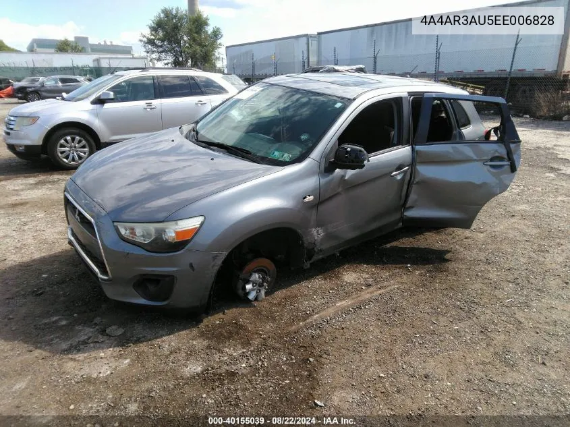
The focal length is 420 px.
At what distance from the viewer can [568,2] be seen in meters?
15.4

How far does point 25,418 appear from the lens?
2.26m

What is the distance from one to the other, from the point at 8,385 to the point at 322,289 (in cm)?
234

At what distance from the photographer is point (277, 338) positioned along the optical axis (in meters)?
3.01

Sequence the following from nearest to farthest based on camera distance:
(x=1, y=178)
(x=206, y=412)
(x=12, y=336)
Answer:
(x=206, y=412), (x=12, y=336), (x=1, y=178)

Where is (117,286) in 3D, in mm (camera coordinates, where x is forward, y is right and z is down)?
(2863, -1138, 495)

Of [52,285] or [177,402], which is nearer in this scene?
[177,402]

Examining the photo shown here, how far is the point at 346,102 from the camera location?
3.71 m

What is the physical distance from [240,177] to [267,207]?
0.99 ft

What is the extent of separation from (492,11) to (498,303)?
17.7m

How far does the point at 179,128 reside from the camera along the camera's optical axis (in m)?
4.56

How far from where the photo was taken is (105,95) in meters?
7.32

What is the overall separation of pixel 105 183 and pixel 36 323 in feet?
3.69

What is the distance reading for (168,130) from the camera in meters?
4.59

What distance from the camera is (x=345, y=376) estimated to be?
8.84ft

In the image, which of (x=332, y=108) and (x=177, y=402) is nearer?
(x=177, y=402)

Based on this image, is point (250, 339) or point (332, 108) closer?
point (250, 339)

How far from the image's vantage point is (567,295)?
3.78 m

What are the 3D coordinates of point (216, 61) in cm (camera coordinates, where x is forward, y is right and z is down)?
(4159, -673, -1506)

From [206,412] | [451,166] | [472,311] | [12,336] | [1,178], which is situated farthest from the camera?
[1,178]

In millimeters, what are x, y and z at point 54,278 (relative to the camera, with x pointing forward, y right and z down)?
(3668, -2004, 570)

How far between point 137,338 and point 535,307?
323 centimetres

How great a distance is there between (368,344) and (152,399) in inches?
58.9
